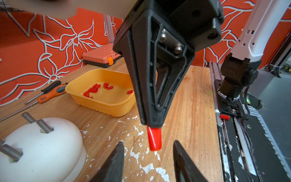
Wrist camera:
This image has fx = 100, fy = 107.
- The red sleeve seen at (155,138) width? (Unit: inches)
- 0.5 in
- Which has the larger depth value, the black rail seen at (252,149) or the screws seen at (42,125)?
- The black rail
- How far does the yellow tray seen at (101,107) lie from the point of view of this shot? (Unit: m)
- 0.310 m
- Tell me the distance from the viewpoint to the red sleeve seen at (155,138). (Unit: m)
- 0.084 m
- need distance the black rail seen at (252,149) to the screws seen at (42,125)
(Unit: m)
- 0.438 m
